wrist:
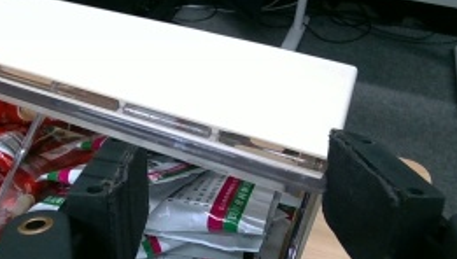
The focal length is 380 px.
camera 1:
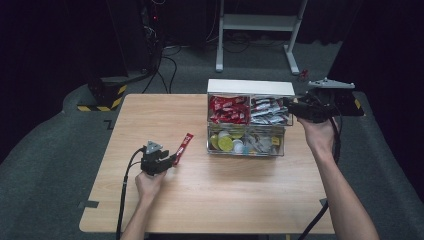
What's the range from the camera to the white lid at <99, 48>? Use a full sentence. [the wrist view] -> The range from the camera to the white lid at <99, 48> is 0.188m.
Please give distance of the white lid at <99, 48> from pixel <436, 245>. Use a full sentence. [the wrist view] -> From the white lid at <99, 48> to pixel <436, 245> it is 0.168m.
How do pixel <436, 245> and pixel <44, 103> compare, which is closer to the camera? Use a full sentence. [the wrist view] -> For pixel <436, 245> versus pixel <44, 103>, closer to the camera is pixel <436, 245>.
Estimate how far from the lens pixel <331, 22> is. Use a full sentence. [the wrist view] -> Pixel <331, 22> lies at roughly 1.973m from the camera.
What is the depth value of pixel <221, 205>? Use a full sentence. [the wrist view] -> Pixel <221, 205> lies at roughly 0.163m from the camera.
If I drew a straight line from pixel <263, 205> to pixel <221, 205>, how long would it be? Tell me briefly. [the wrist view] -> Straight-line distance, pixel <263, 205> to pixel <221, 205>: 0.018m.
